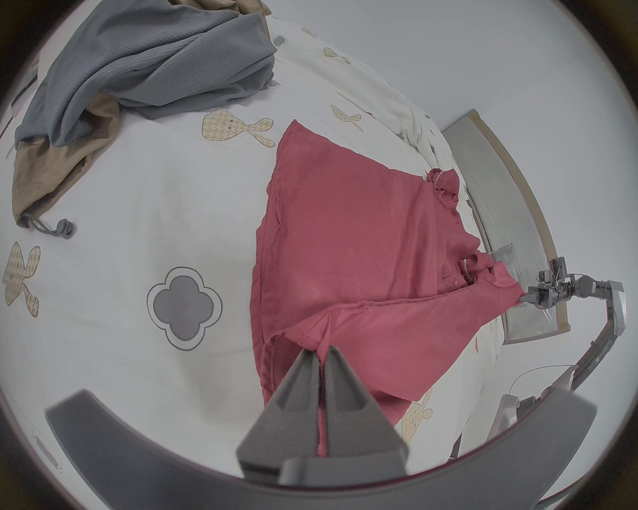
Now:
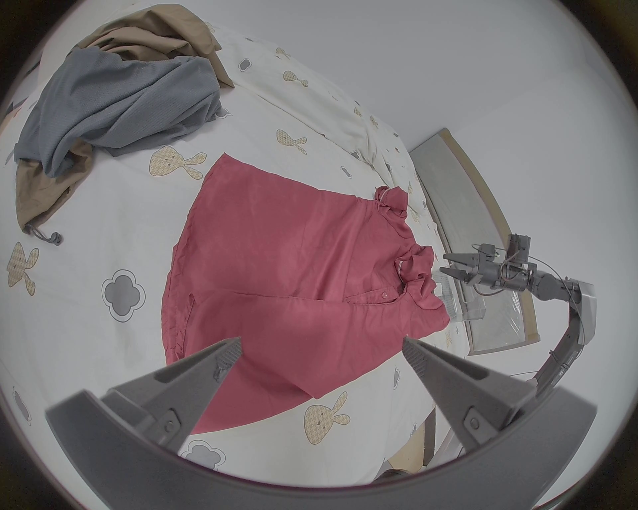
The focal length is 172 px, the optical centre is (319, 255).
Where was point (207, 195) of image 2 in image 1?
[288, 165]
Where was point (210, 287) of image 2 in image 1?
[314, 283]
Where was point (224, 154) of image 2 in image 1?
[295, 121]
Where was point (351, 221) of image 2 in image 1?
[423, 204]
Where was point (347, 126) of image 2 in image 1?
[392, 105]
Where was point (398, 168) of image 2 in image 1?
[440, 150]
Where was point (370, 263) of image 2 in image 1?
[442, 248]
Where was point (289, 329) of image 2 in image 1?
[401, 325]
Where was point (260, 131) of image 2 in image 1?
[316, 104]
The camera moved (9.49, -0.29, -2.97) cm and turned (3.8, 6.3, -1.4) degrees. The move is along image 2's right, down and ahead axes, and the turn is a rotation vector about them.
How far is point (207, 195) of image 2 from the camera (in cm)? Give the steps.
In image 1: (288, 165)
Lens distortion: too large to triangulate
Estimated depth ≈ 18.6 cm
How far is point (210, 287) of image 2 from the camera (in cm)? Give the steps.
In image 1: (314, 283)
Lens distortion: too large to triangulate
Estimated depth ≈ 16.1 cm
